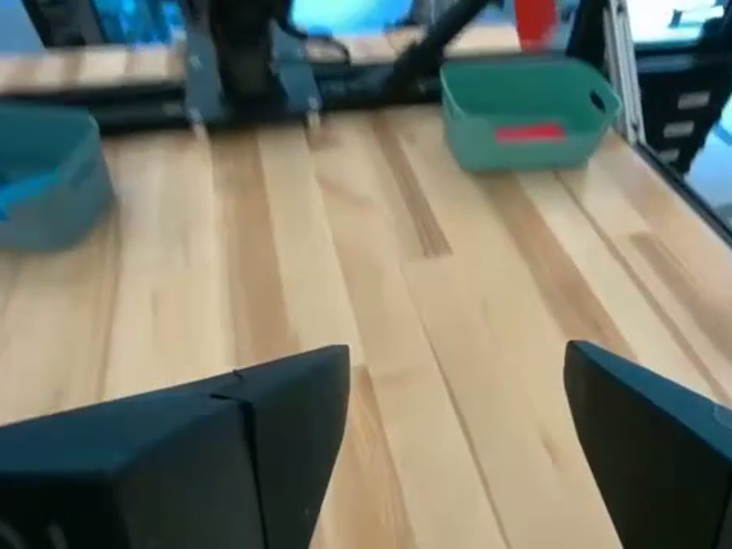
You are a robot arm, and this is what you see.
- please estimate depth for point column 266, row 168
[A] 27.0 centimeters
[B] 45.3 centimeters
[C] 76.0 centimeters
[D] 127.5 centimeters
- [B]
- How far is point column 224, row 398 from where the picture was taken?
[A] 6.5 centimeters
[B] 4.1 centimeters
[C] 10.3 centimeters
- [A]
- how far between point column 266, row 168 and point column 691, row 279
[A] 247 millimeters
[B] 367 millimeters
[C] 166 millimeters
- [B]
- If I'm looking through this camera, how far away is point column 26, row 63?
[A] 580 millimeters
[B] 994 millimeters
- [A]
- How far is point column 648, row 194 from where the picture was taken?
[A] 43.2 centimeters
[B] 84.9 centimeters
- [A]
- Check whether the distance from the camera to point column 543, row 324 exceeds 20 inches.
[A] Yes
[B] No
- [B]
